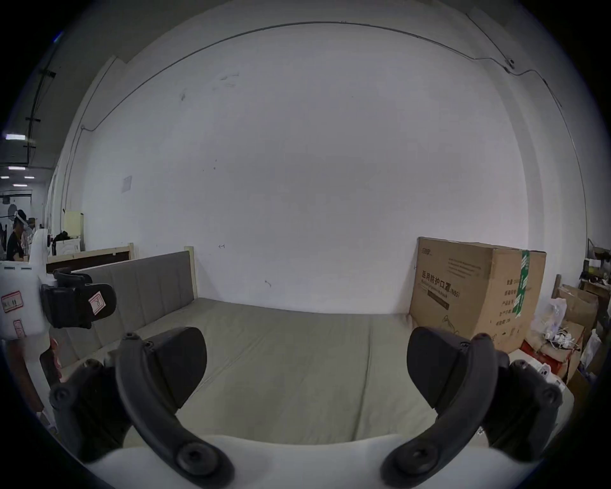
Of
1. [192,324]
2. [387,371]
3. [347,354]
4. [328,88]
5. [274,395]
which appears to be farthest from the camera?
[328,88]

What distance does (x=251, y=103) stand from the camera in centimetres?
103.6

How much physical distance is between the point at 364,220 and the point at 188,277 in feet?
4.093

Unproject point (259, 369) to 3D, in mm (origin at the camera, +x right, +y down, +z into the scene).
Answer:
(-172, 463, 558)

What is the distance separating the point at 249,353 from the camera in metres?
0.646

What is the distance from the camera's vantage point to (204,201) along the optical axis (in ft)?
3.754

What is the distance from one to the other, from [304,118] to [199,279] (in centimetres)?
135.9

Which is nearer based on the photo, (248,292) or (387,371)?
(387,371)

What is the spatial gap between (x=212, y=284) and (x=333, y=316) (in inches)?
34.39

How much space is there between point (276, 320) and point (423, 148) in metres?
1.422

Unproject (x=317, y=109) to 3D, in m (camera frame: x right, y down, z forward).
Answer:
(0.080, -0.896, 0.987)

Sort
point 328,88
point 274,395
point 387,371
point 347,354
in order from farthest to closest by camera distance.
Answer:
point 328,88, point 347,354, point 387,371, point 274,395

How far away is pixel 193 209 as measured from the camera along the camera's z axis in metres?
1.162

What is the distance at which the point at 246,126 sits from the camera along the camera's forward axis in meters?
1.058

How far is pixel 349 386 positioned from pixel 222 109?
1.842 metres

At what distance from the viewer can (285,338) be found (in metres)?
0.787

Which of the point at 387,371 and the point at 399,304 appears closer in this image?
the point at 387,371

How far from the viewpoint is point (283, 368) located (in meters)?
0.577

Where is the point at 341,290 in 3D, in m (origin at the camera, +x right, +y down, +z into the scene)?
(0.224, 0.283, 1.073)

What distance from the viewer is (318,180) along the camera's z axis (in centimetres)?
103.4

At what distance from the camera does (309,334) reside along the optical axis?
32.89 inches

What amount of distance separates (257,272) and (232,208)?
1.492 ft

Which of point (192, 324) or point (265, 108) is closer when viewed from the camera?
point (192, 324)
